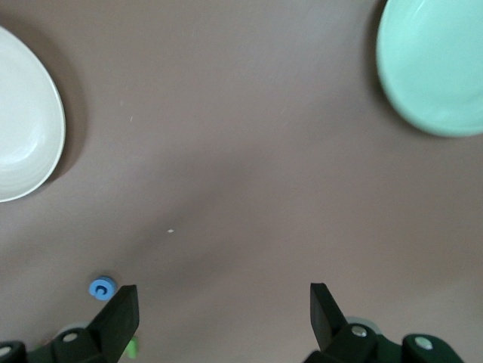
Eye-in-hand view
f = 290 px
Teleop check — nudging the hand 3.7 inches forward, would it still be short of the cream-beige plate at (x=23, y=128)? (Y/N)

Y

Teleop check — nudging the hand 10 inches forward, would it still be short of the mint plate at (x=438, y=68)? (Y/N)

N

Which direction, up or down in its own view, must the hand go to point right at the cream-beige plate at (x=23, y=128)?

Up

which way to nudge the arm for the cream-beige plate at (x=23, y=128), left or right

Left

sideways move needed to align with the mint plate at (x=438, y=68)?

Right 9.0 inches

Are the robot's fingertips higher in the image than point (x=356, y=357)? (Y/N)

Y

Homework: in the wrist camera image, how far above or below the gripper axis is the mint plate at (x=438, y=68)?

Up 6.6 inches

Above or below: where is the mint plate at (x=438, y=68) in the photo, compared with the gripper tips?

Above

